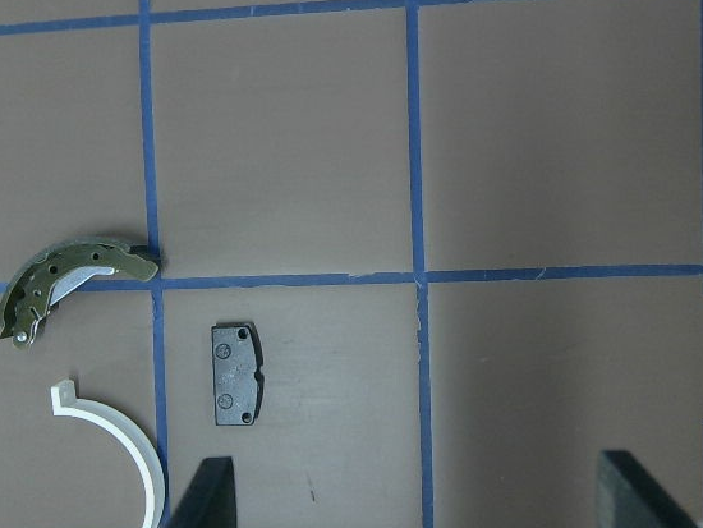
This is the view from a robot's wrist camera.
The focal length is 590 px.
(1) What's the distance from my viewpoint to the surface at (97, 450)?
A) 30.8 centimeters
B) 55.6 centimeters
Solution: B) 55.6 centimeters
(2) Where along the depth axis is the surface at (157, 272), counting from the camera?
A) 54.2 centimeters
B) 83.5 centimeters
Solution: A) 54.2 centimeters
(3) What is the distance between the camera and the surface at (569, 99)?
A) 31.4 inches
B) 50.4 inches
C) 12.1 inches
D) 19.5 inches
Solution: D) 19.5 inches
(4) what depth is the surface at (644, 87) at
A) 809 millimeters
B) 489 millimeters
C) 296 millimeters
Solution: B) 489 millimeters
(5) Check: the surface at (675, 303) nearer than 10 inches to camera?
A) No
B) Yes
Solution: A) No
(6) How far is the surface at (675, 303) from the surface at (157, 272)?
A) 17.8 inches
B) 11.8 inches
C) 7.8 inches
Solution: A) 17.8 inches
